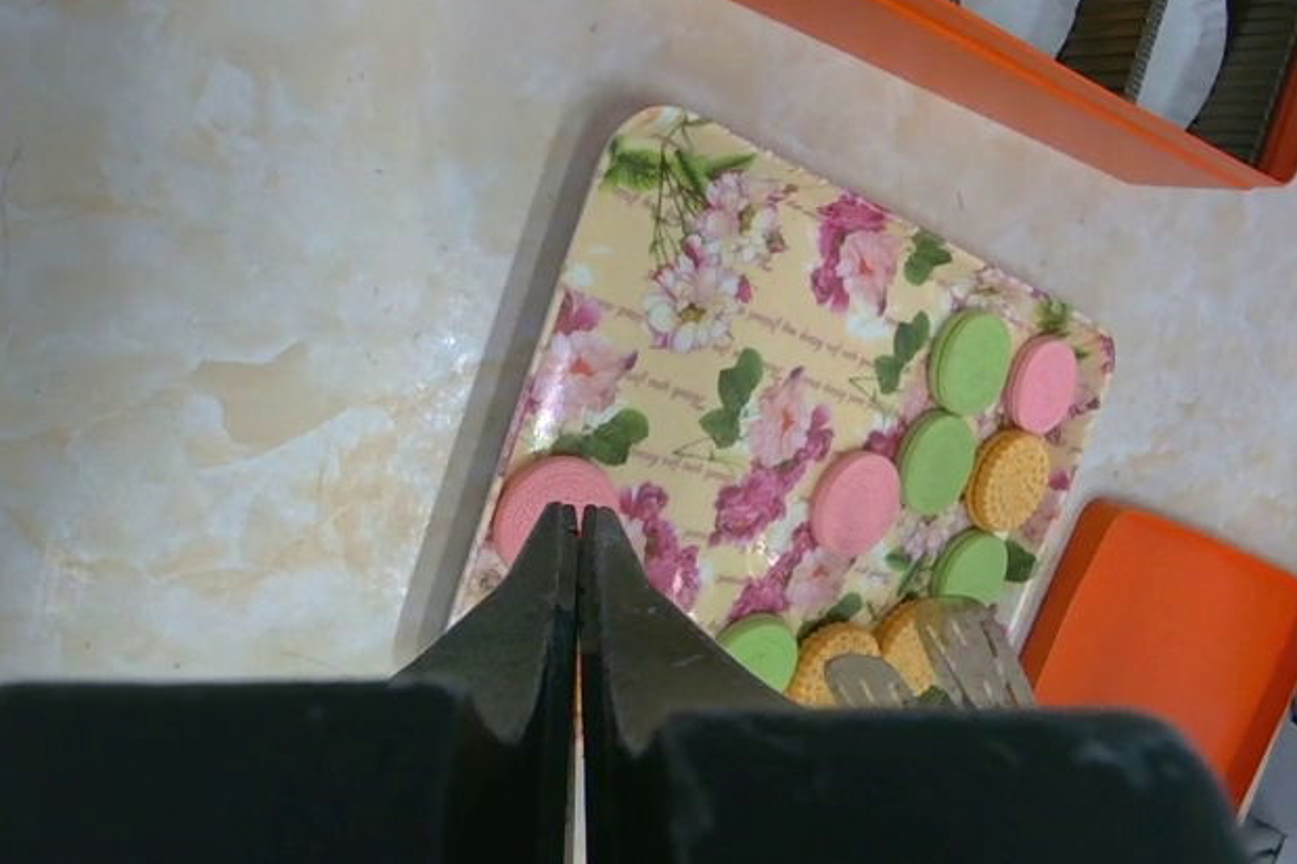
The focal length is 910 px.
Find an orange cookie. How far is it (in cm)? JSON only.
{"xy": [1005, 488], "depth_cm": 40.6}
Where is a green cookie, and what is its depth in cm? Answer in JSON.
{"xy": [973, 346], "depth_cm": 37.7}
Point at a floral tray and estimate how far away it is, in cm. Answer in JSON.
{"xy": [752, 304], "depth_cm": 32.2}
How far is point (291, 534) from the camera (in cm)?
26.5
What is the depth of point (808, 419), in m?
0.35
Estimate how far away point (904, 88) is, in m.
0.34
